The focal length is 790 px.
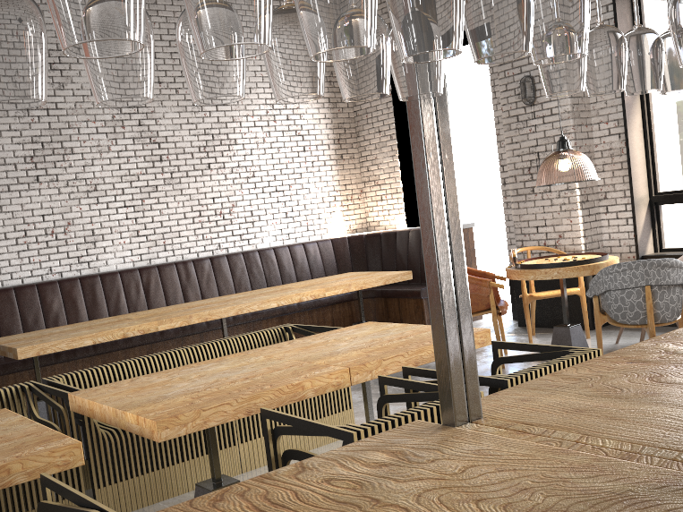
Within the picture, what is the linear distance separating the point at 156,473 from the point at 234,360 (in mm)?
793

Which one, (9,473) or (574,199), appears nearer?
(9,473)

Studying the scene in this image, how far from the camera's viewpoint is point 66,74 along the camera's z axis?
8.37m

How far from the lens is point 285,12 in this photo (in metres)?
1.20

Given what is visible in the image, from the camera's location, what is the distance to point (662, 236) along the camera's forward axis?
801 cm

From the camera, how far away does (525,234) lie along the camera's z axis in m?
8.51

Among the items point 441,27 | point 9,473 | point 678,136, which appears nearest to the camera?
point 441,27

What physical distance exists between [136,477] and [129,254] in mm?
4805

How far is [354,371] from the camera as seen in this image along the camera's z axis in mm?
3739

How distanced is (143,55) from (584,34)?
24.3 inches

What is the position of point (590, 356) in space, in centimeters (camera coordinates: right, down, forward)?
(112, 45, 363)

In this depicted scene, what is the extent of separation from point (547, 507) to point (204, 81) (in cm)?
78

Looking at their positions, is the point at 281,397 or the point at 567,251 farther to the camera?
the point at 567,251

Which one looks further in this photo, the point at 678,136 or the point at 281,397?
the point at 678,136

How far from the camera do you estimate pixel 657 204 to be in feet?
26.2

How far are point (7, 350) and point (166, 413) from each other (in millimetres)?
3389

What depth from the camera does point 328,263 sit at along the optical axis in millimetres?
9857

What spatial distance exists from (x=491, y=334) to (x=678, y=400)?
6.87 metres

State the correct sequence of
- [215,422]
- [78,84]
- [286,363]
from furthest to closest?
1. [78,84]
2. [286,363]
3. [215,422]

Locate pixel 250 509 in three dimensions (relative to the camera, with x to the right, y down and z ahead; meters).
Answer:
(-0.15, 0.41, 1.26)

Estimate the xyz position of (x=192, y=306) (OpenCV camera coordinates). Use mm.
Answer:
(-1399, 476, 7401)

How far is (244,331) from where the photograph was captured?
8.53 m

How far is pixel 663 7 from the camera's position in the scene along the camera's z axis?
7739 mm
